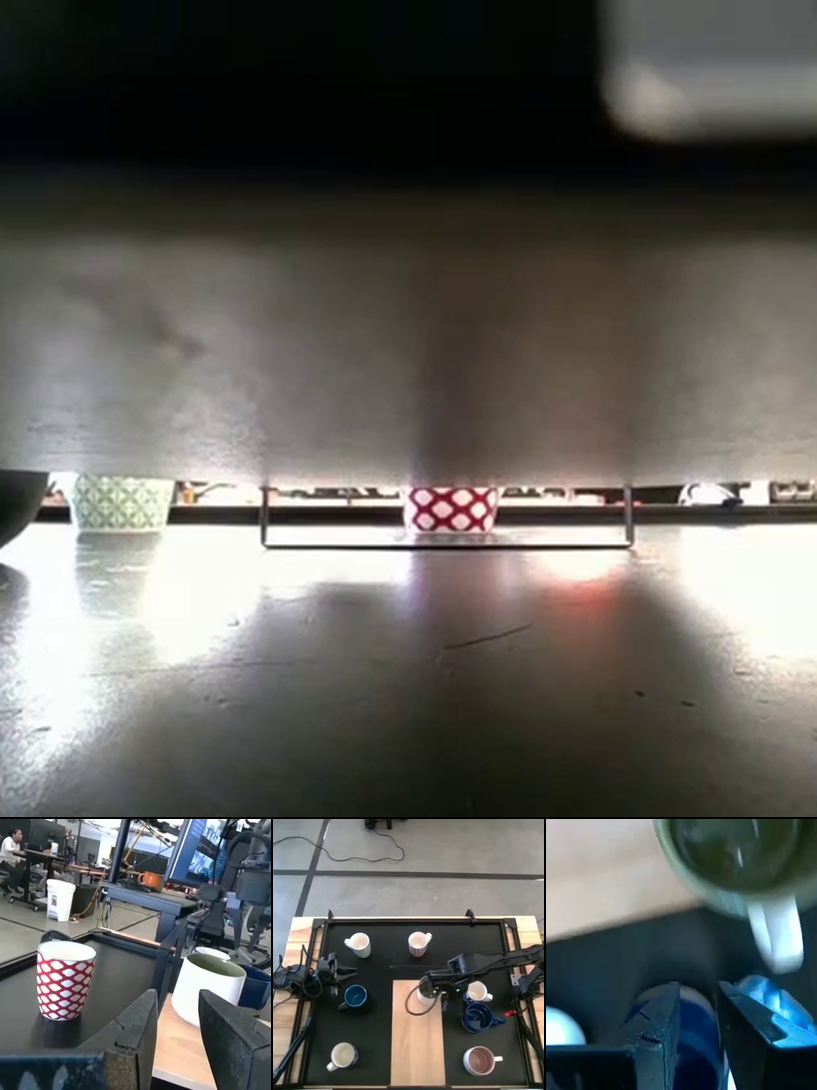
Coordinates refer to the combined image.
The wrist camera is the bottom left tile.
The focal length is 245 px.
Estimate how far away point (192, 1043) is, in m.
0.320
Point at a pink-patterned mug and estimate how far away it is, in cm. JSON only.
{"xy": [65, 978], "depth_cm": 35.2}
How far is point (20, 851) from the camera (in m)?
3.875
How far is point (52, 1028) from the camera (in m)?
0.363
